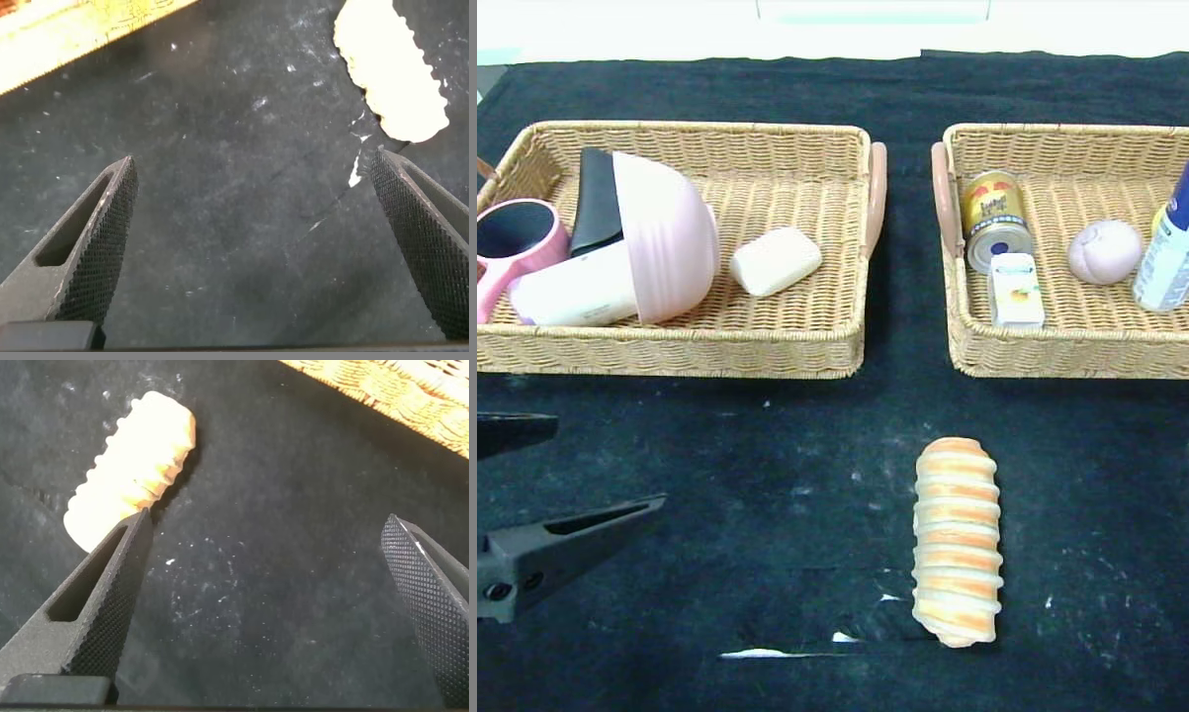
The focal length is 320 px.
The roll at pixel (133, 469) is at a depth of 26.6 centimetres.
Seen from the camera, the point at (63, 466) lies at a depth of 31.7 centimetres.
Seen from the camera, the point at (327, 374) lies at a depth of 23.4 centimetres.
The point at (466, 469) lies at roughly 21.9 centimetres from the camera.
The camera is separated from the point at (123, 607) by 10.0 centimetres.
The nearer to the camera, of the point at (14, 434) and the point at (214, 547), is the point at (214, 547).
